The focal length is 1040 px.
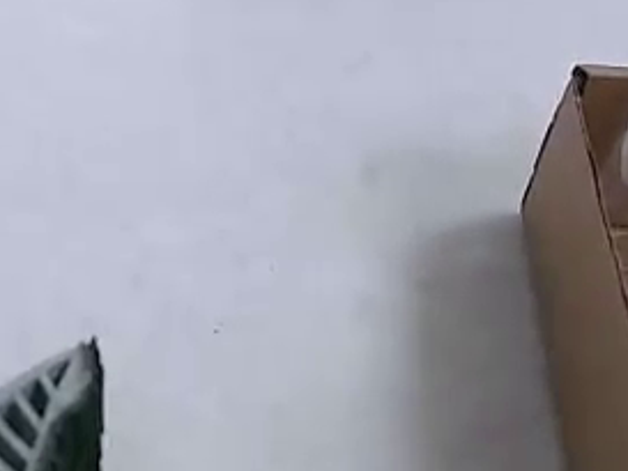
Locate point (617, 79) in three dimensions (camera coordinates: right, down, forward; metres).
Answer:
(0.078, -0.041, 0.279)

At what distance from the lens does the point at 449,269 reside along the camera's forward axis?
1.014ft

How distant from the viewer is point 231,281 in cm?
29.2

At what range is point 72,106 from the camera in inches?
12.69

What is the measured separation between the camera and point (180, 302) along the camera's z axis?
0.285 meters

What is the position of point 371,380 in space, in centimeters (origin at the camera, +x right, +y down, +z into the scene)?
(1.5, 3.8, 28.3)

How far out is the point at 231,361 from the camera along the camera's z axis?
27.9 centimetres

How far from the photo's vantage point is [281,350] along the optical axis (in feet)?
0.930

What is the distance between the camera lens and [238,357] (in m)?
0.280

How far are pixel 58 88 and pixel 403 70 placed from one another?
0.116 m

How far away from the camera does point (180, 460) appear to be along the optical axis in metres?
0.262

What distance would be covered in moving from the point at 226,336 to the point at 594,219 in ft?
0.322

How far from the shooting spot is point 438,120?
34.2 centimetres

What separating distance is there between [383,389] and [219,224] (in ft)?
0.216

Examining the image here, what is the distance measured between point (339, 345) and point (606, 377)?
0.071 m

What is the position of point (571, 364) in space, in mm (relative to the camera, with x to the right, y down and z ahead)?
(63, 32, 274)

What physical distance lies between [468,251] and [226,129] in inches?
3.23

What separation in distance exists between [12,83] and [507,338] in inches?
6.73
